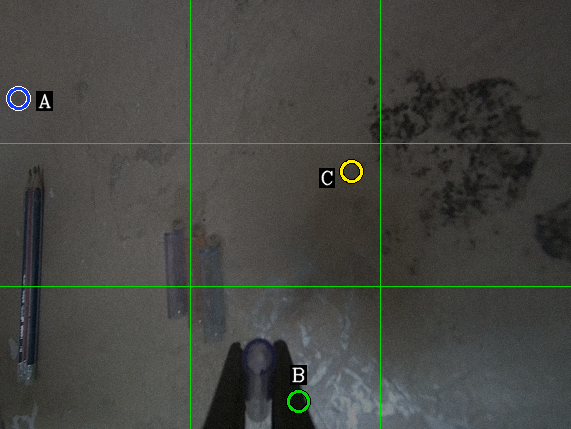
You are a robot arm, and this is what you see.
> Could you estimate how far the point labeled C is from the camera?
11.6 centimeters.
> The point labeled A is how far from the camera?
21.0 centimeters.
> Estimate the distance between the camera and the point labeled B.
6.9 centimeters.
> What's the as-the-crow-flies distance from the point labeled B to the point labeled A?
32.7 centimeters.
